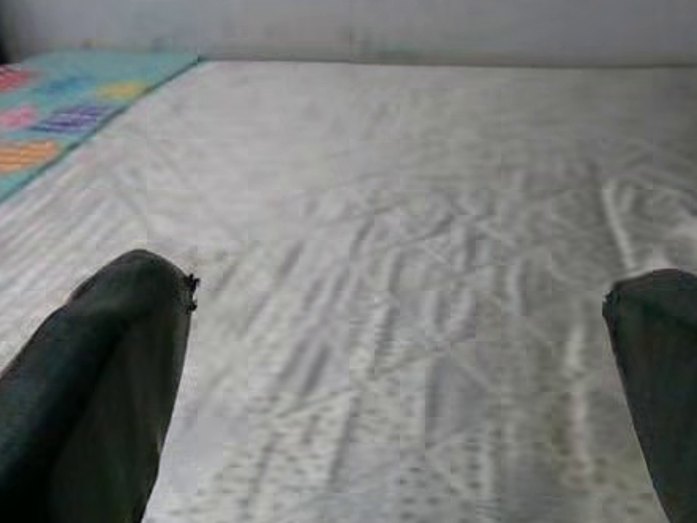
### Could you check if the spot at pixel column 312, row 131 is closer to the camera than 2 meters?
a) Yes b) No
a

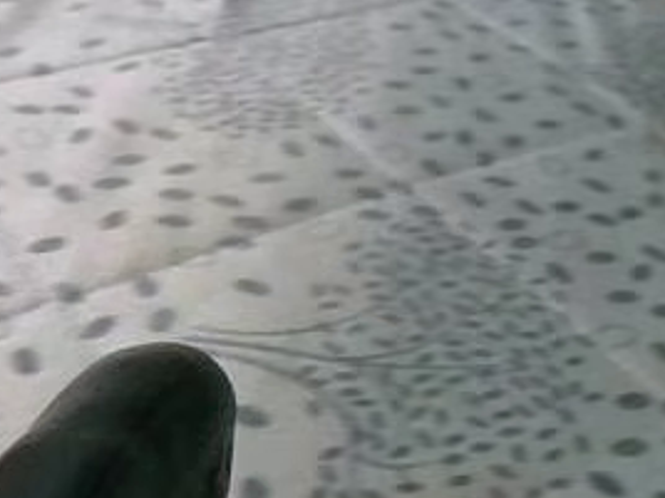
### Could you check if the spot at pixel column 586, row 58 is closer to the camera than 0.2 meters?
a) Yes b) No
b

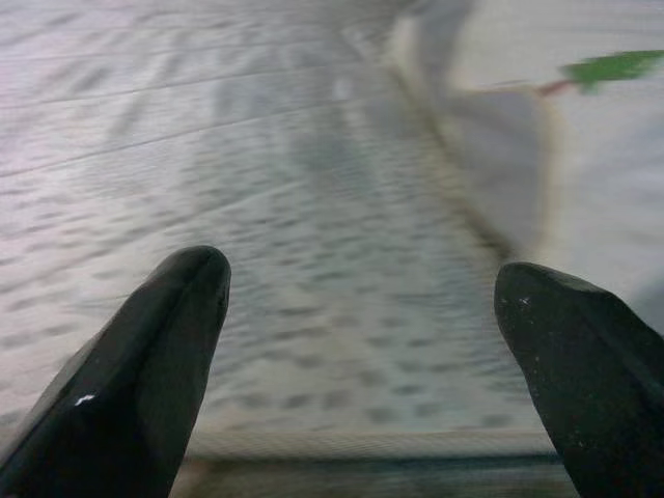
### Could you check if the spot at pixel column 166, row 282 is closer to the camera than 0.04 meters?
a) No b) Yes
a

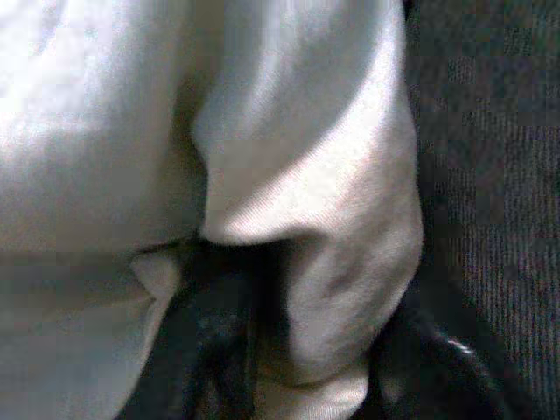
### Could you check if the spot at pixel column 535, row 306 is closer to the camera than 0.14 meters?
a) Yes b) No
a

